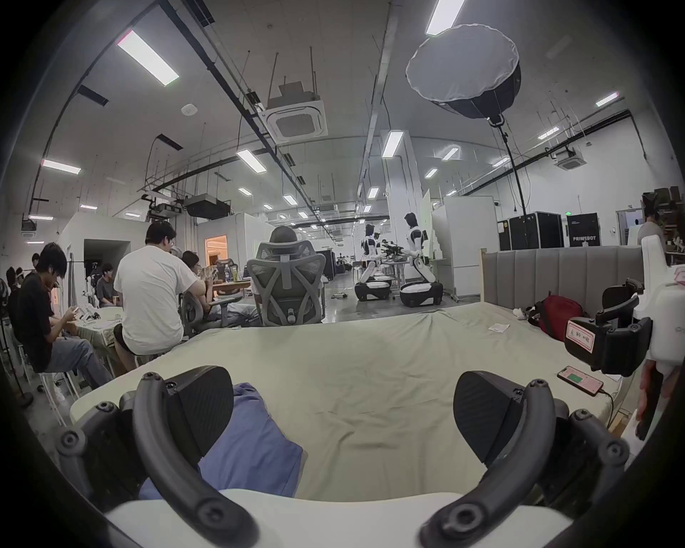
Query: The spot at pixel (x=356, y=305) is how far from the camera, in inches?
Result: 149.4 inches.
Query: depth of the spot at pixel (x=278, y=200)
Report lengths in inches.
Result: 301.6 inches.
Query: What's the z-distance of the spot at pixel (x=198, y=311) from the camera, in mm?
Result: 1413 millimeters.
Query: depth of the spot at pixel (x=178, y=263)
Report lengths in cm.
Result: 100.8 centimeters.
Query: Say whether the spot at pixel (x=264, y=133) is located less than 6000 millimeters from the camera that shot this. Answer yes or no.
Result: Yes.
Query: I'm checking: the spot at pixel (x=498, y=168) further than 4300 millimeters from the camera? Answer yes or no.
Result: Yes.
